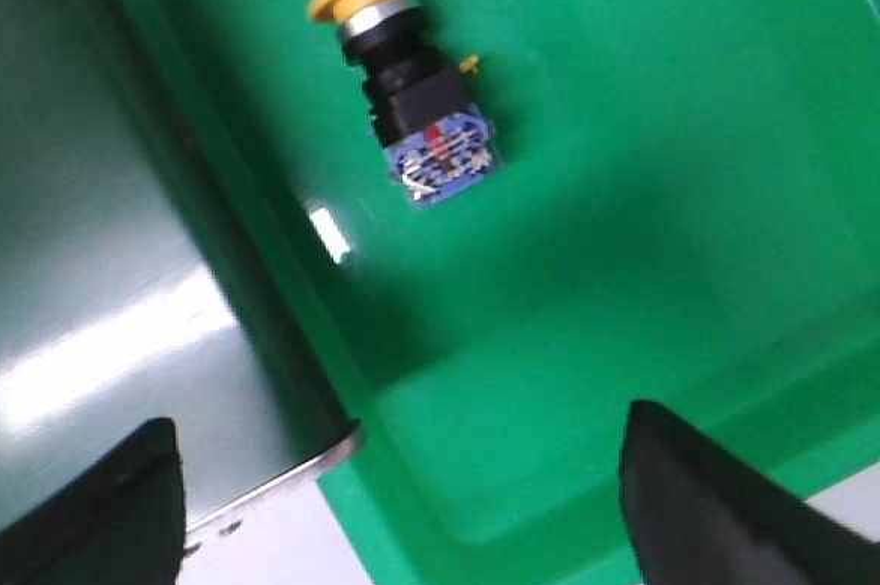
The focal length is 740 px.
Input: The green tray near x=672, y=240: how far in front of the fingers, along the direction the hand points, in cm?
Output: about 14.9 centimetres
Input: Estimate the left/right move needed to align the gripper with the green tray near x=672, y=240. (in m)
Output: right 0.093 metres
